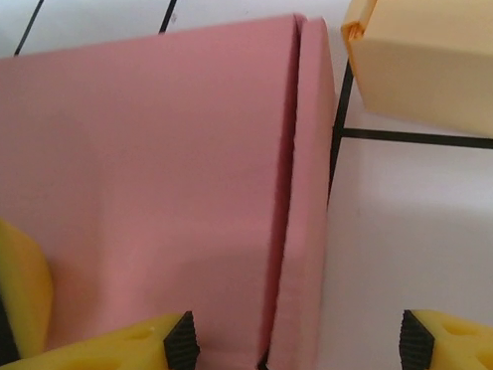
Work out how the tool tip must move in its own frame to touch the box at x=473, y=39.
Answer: right 45 mm / up 62 mm / forward 39 mm
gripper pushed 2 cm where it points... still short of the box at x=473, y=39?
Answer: yes
